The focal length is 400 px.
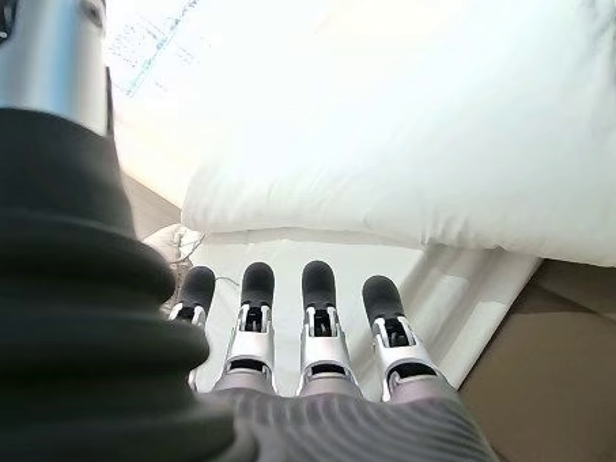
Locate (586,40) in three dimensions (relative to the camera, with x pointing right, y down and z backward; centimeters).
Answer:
(31.0, -21.4, -50.2)

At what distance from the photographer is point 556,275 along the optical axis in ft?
1.927

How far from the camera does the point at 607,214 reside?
452 mm

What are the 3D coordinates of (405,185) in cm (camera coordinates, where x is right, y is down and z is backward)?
(13.0, -6.1, -57.6)

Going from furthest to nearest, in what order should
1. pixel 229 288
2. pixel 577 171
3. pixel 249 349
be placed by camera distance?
pixel 229 288 > pixel 577 171 > pixel 249 349

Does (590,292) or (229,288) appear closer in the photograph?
(590,292)

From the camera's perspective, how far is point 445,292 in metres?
0.589

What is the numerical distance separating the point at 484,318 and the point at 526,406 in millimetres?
116

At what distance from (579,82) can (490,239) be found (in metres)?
0.195

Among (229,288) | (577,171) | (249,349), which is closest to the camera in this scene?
(249,349)

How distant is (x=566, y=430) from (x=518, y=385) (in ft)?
0.219

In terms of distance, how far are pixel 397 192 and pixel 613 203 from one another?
8.88 inches

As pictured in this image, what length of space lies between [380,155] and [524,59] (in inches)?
8.11

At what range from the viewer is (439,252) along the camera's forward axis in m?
0.577

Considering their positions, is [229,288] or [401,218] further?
[229,288]

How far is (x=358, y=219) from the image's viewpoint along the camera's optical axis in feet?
2.089

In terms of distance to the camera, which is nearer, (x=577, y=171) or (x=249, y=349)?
(x=249, y=349)

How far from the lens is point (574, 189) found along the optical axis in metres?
0.465

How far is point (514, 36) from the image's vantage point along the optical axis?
0.564 metres

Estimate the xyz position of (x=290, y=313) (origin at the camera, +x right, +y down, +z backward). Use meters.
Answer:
(-0.033, 0.147, -0.713)

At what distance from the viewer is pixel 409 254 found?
0.591 m

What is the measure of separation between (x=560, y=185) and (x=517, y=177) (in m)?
0.041

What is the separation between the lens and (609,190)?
0.452 metres
